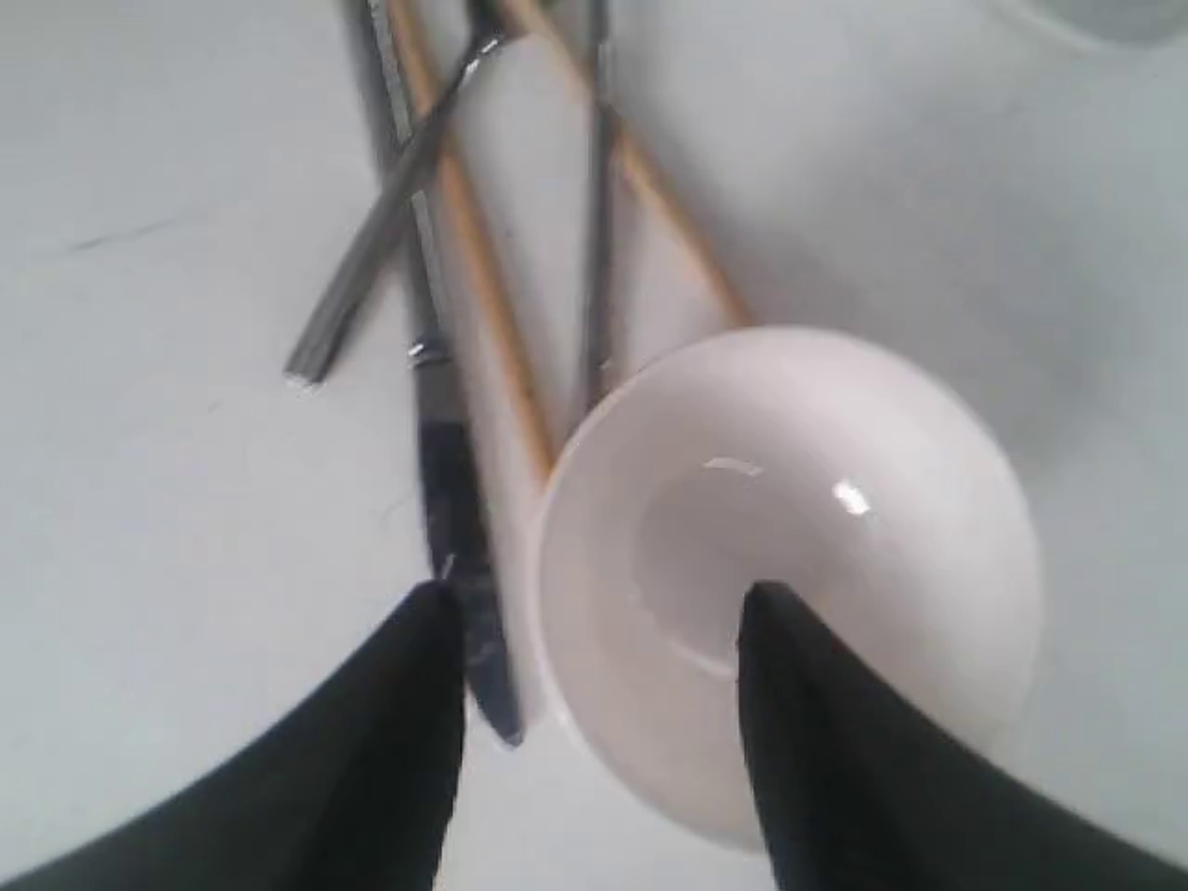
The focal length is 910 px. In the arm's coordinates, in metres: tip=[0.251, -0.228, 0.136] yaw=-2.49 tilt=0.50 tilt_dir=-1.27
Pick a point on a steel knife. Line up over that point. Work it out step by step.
Steel knife: at (455, 522)
Spot straight below the gripper: (537, 594)
Error right in the picture ≈ -0.015 m
Error up in the picture ≈ 0.014 m
Picture right, in the arm's axes = (cos(yaw), sin(yaw)) = (cos(-2.49), sin(-2.49)) = (-0.795, -0.606)
Picture up, in the arm's axes = (-sin(yaw), cos(yaw)) = (0.606, -0.795)
Move = error right · picture right + error up · picture up = -0.015 · (-0.795, -0.606) + 0.014 · (0.606, -0.795) = (0.020, -0.002) m
Goal = tip + move = (0.251, -0.228) + (0.020, -0.002) = (0.271, -0.230) m
Length of the move = √(0.020² + (-0.002)²) = 0.02010 m
Lined up to begin with (within 0.02 m)? 0.02010 ≥ 0.02, so no
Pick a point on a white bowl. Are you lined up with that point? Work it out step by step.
White bowl: at (799, 559)
Spot straight below the gripper: (537, 594)
Error right in the picture ≈ 0.070 m
Error up in the picture ≈ 0.004 m
Picture right, in the arm's axes = (cos(yaw), sin(yaw)) = (cos(-2.49), sin(-2.49)) = (-0.795, -0.606)
Picture up, in the arm's axes = (-sin(yaw), cos(yaw)) = (0.606, -0.795)
Move = error right · picture right + error up · picture up = 0.070 · (-0.795, -0.606) + 0.004 · (0.606, -0.795) = (-0.053, -0.046) m
Goal = tip + move = (0.251, -0.228) + (-0.053, -0.046) = (0.198, -0.274) m
Length of the move = √((-0.053)² + (-0.046)²) = 0.070 m
Lined up (within 0.02 m)? 0.070 ≥ 0.02, so no
